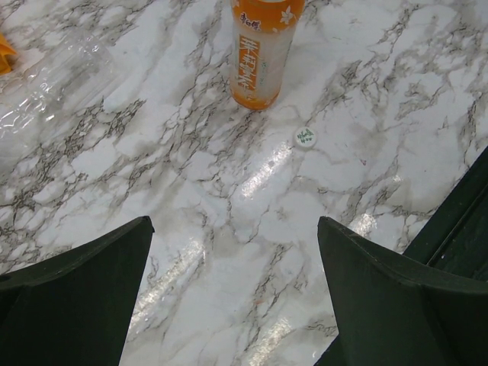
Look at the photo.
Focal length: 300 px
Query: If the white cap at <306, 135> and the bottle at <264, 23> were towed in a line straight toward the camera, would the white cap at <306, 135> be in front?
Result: no
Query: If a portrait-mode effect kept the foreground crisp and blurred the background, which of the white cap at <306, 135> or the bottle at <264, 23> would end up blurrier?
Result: the white cap
